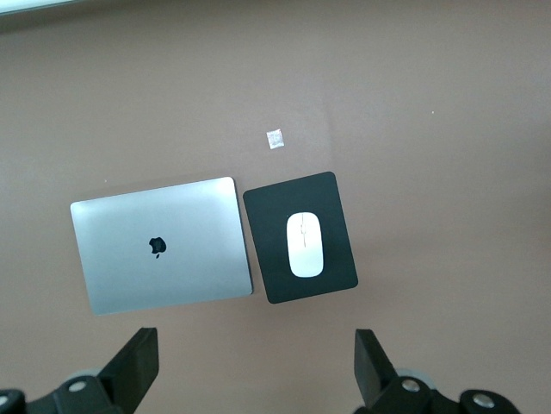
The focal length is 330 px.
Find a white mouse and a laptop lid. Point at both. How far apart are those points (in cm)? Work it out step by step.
White mouse: pixel (305, 246), depth ≈ 56.9 cm
Laptop lid: pixel (165, 246), depth ≈ 59.1 cm
Gap in the image plane ≈ 24.5 cm
Depth gap = 59.1 - 56.9 = 2.2 cm
Distance = √(gap in the image plane² + depth gap²) = √(24.5² + 2.2²) = 24.6 cm
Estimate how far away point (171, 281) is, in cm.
59.7
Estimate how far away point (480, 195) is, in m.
0.56
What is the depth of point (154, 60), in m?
0.57
